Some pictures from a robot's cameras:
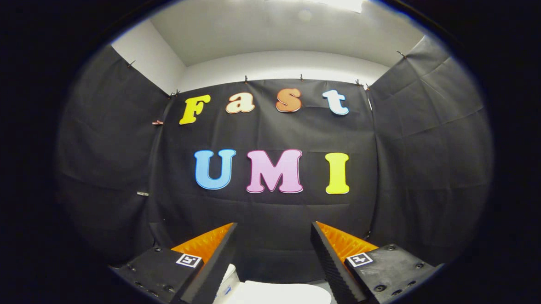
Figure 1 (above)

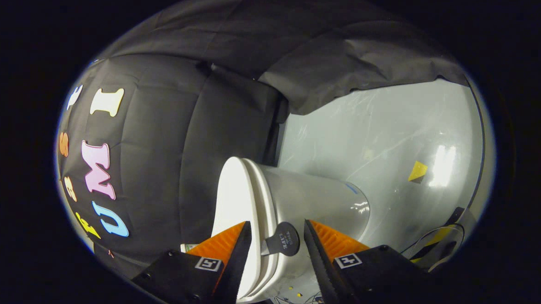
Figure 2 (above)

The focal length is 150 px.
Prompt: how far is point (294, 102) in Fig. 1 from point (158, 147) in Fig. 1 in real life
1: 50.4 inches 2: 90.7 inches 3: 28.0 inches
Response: 1

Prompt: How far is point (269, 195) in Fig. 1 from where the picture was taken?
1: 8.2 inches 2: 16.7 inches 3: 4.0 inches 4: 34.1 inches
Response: 4

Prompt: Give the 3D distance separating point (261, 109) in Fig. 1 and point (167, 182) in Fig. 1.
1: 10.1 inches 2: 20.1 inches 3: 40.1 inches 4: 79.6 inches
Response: 3

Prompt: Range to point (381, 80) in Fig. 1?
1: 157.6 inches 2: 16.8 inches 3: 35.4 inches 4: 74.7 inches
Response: 3

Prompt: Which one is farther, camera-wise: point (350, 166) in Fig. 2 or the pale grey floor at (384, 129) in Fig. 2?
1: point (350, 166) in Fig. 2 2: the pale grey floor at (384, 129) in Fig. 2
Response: 1

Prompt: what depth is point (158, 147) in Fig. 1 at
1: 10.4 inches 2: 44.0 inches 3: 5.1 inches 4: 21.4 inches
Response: 2

